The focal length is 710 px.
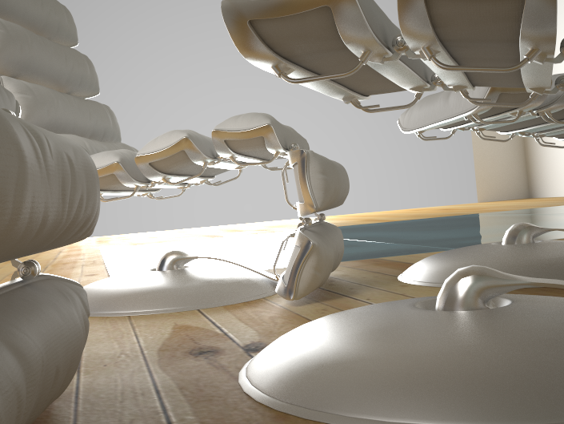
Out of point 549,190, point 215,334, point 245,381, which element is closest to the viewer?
point 245,381

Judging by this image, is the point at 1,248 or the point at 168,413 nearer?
the point at 1,248

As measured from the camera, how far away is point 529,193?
322 inches

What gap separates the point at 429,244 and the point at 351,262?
55 centimetres

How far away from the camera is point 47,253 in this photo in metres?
4.29

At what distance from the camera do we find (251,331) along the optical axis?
3.79 feet

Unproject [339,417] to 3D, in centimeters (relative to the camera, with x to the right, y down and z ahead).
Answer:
(5, 19, 66)

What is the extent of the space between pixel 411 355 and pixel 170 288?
0.87 metres

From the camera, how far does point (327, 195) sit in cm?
138

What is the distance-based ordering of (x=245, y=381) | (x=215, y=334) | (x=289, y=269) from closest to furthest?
(x=245, y=381), (x=215, y=334), (x=289, y=269)

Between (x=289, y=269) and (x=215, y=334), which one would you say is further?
(x=289, y=269)

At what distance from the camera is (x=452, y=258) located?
5.22ft

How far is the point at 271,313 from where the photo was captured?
1.32 metres

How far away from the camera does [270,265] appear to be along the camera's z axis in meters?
2.29

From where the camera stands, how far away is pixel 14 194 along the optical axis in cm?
44

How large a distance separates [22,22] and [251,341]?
3.64ft

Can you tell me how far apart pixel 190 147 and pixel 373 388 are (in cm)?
83

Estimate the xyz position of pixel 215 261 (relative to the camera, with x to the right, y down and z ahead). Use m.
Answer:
(-0.25, 0.18, 2.63)

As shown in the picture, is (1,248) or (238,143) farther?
(238,143)

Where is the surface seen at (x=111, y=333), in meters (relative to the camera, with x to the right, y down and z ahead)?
(-0.30, 0.21, 1.24)

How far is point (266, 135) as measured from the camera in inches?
54.2

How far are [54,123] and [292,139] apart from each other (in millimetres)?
542

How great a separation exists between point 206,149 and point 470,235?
1.76 metres
